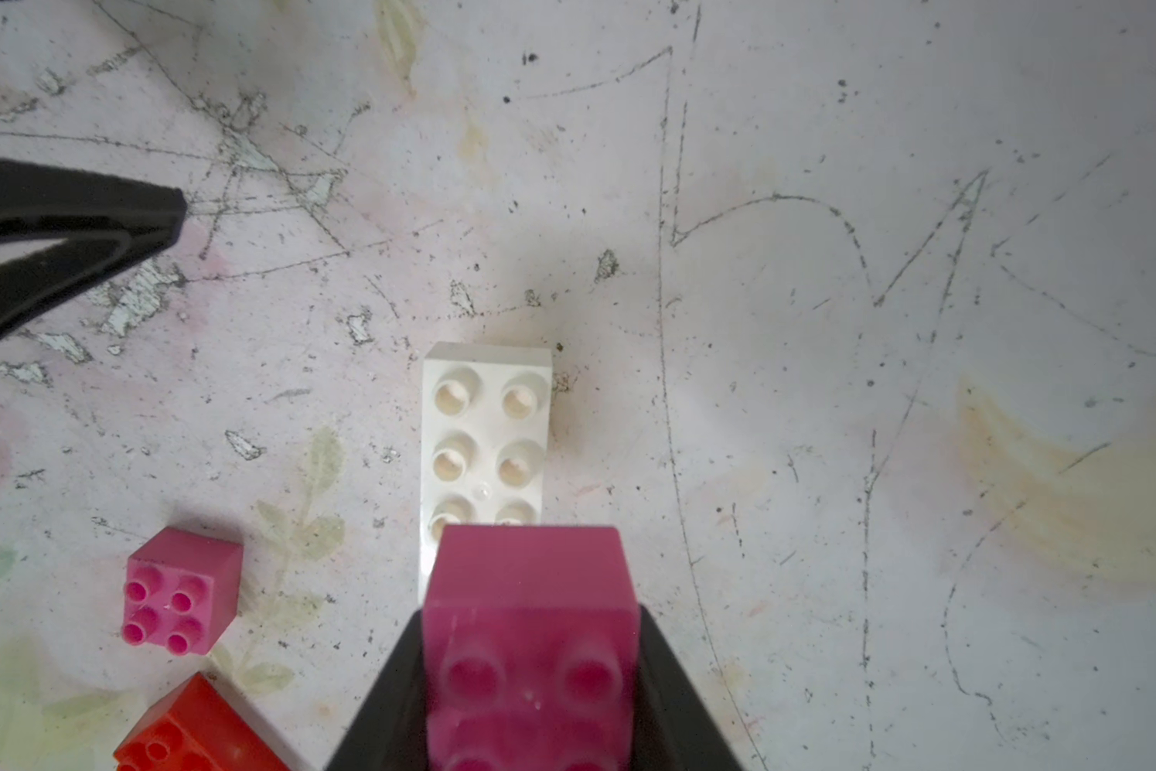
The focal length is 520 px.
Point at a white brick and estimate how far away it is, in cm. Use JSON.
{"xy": [485, 436], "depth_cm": 12.7}
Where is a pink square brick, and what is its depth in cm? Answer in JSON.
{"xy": [529, 650], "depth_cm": 7.6}
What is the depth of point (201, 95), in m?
0.17
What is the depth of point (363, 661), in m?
0.21
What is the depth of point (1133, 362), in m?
0.18
